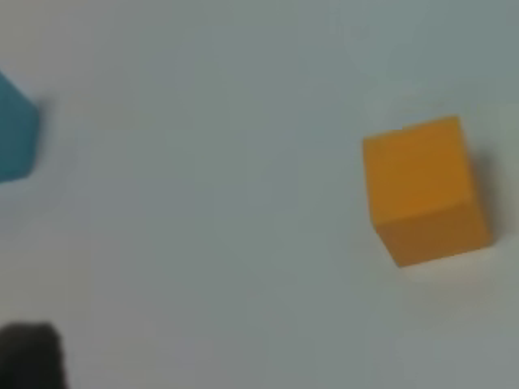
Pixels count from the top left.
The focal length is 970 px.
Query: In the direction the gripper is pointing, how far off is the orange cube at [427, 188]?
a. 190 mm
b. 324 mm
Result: a
